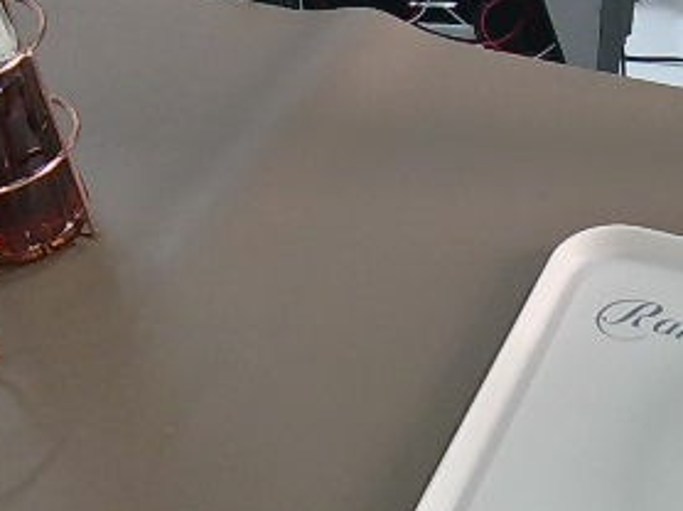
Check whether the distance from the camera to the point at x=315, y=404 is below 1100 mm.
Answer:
yes
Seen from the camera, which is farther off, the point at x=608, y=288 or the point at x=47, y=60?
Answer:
The point at x=47, y=60 is the farther one.
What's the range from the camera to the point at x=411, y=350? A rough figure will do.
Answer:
Looks like 510 mm.
